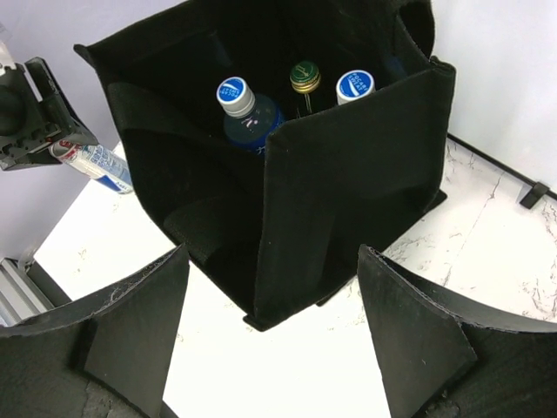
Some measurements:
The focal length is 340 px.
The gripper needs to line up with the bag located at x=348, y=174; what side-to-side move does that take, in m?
right: 0.05 m
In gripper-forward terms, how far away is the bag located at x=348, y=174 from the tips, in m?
approx. 0.10 m
